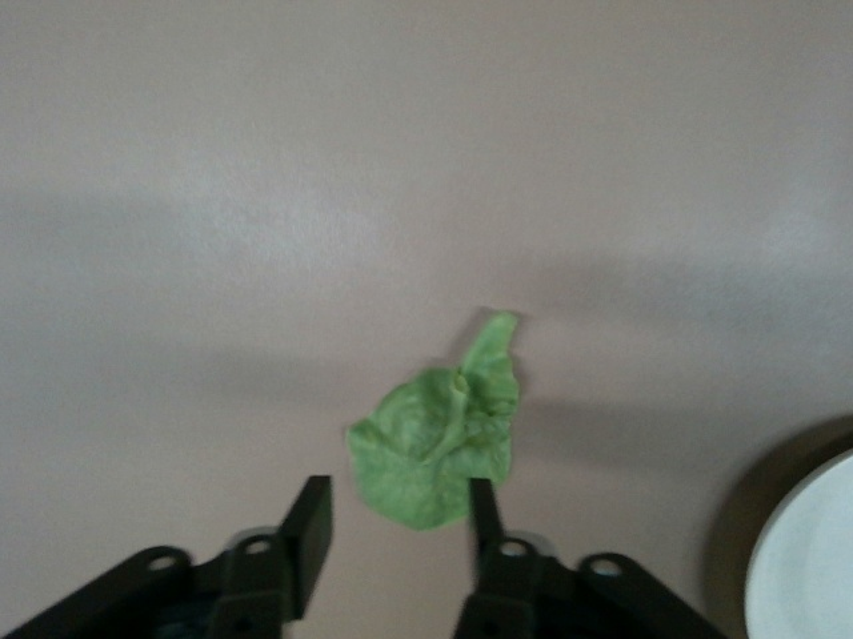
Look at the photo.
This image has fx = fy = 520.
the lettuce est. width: 0.079 m
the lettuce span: 0.119 m
